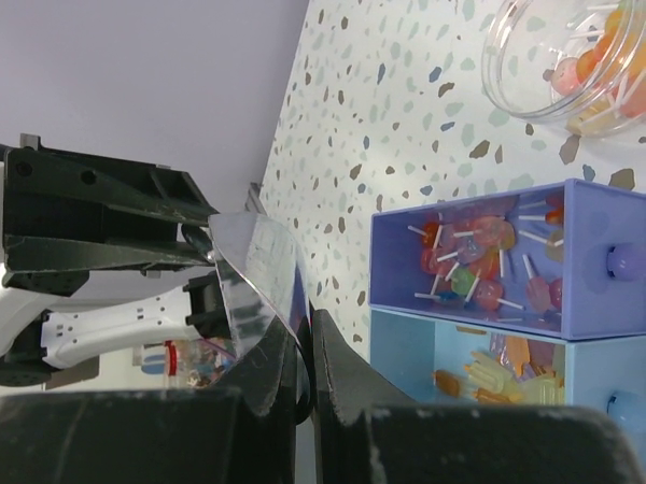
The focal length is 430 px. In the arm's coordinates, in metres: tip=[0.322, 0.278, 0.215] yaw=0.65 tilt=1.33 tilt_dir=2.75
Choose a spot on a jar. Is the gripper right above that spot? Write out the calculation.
Jar: pixel (565, 59)
Where the gripper would land: (627, 313)
Offset right in the image ~ -0.012 m
Offset up in the image ~ 0.156 m
Image right, in the arm's axes = (cos(yaw), sin(yaw)) = (cos(0.65), sin(0.65)) = (0.796, 0.605)
Image up, in the arm's axes = (-sin(yaw), cos(yaw)) = (-0.605, 0.796)
Move = offset right * image right + offset up * image up = -0.012 * (0.796, 0.605) + 0.156 * (-0.605, 0.796) = (-0.104, 0.117) m
New position = tip + move = (0.322, 0.278) + (-0.104, 0.117) = (0.218, 0.395) m
Length of the move = sqrt((-0.104)**2 + 0.117**2) = 0.157 m
Lined up (within 0.02 m)? 0.157 >= 0.02, so no
